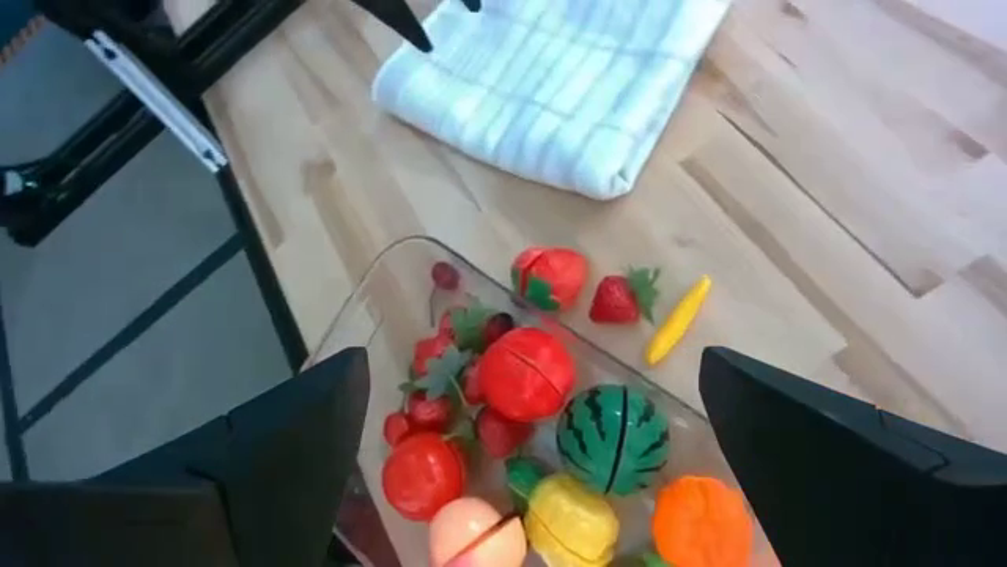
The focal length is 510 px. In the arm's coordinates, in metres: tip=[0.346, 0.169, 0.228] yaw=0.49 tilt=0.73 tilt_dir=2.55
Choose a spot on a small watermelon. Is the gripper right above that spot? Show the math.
Small watermelon: pixel (616, 438)
Spot straight below the gripper: (667, 405)
Gap right in the image ≈ -0.020 m
Gap up in the image ≈ -0.019 m
Image right, in the arm's axes = (cos(yaw), sin(yaw)) = (cos(0.49), sin(0.49)) = (0.882, 0.471)
Image up, in the arm's axes = (-sin(yaw), cos(yaw)) = (-0.471, 0.882)
Move = gap right * image right + gap up * image up = -0.020 * (0.882, 0.471) + (-0.019) * (-0.471, 0.882) = (-0.009, -0.026) m
New position = tip + move = (0.346, 0.169) + (-0.009, -0.026) = (0.337, 0.143) m
Distance to move = sqrt((-0.009)^2 + (-0.026)^2) = 0.028 m
Lined up (within 0.02 m)? 0.028 >= 0.02, so no
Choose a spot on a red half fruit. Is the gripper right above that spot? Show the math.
Red half fruit: pixel (548, 276)
Spot straight below the gripper: (667, 405)
Gap right in the image ≈ -0.063 m
Gap up in the image ≈ 0.080 m
Image right, in the arm's axes = (cos(yaw), sin(yaw)) = (cos(0.49), sin(0.49)) = (0.882, 0.471)
Image up, in the arm's axes = (-sin(yaw), cos(yaw)) = (-0.471, 0.882)
Move = gap right * image right + gap up * image up = -0.063 * (0.882, 0.471) + 0.080 * (-0.471, 0.882) = (-0.093, 0.041) m
New position = tip + move = (0.346, 0.169) + (-0.093, 0.041) = (0.253, 0.210) m
Distance to move = sqrt((-0.093)^2 + 0.041^2) = 0.102 m
Lined up (within 0.02 m)? 0.102 >= 0.02, so no
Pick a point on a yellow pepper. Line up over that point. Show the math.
Yellow pepper: pixel (678, 317)
Spot straight below the gripper: (667, 405)
Gap right in the image ≈ 0.012 m
Gap up in the image ≈ 0.054 m
Image right, in the arm's axes = (cos(yaw), sin(yaw)) = (cos(0.49), sin(0.49)) = (0.882, 0.471)
Image up, in the arm's axes = (-sin(yaw), cos(yaw)) = (-0.471, 0.882)
Move = gap right * image right + gap up * image up = 0.012 * (0.882, 0.471) + 0.054 * (-0.471, 0.882) = (-0.015, 0.053) m
New position = tip + move = (0.346, 0.169) + (-0.015, 0.053) = (0.331, 0.222) m
Distance to move = sqrt((-0.015)^2 + 0.053^2) = 0.055 m
Lined up before moving (within 0.02 m)? 0.055 >= 0.02, so no
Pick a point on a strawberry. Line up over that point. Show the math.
Strawberry: pixel (627, 295)
Spot straight below the gripper: (667, 405)
Gap right in the image ≈ -0.017 m
Gap up in the image ≈ 0.067 m
Image right, in the arm's axes = (cos(yaw), sin(yaw)) = (cos(0.49), sin(0.49)) = (0.882, 0.471)
Image up, in the arm's axes = (-sin(yaw), cos(yaw)) = (-0.471, 0.882)
Move = gap right * image right + gap up * image up = -0.017 * (0.882, 0.471) + 0.067 * (-0.471, 0.882) = (-0.047, 0.051) m
New position = tip + move = (0.346, 0.169) + (-0.047, 0.051) = (0.299, 0.220) m
Distance to move = sqrt((-0.047)^2 + 0.051^2) = 0.069 m
Lined up before moving (within 0.02 m)? 0.069 >= 0.02, so no
